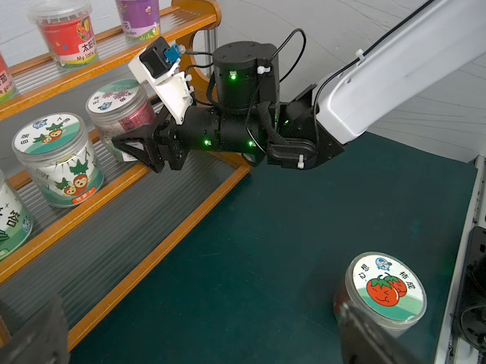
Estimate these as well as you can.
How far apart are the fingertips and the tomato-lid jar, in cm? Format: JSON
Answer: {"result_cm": 32.8}
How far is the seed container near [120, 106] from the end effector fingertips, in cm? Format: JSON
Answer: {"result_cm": 29.8}
